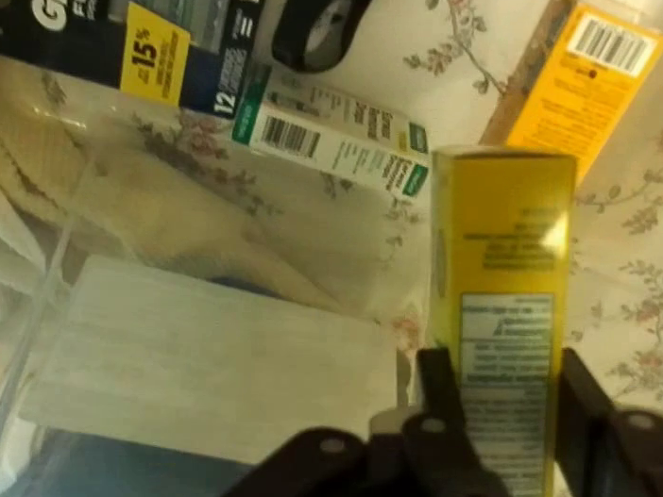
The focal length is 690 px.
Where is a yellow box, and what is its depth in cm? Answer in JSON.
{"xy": [592, 53], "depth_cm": 33.7}
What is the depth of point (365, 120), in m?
0.376
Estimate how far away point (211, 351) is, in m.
0.308
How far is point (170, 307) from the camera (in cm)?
31.8
